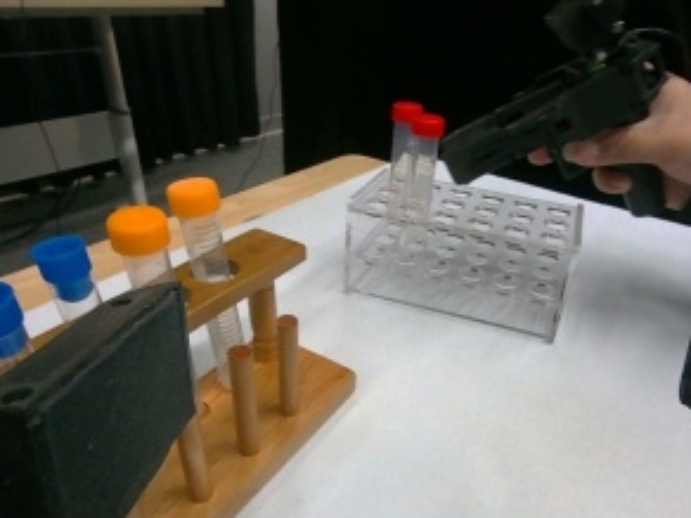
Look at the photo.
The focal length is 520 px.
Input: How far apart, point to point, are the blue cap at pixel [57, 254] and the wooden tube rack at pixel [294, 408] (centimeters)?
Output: 12.8
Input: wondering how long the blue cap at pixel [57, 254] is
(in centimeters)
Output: 2.2
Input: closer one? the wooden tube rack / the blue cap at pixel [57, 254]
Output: blue cap
